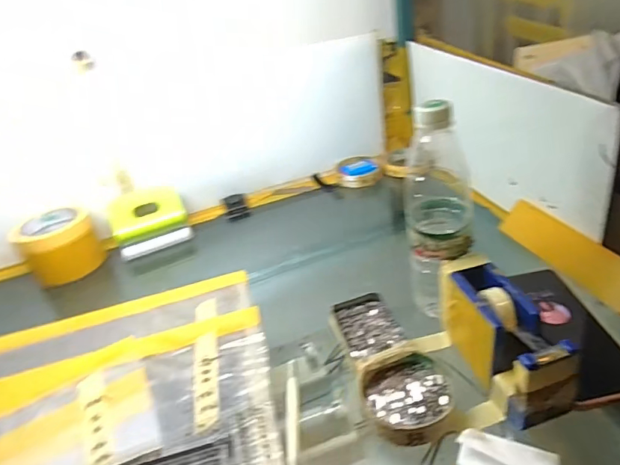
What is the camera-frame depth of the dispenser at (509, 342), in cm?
38.8
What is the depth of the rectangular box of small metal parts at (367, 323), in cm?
45.9
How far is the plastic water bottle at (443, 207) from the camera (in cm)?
43.8
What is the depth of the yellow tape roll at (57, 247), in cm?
65.6
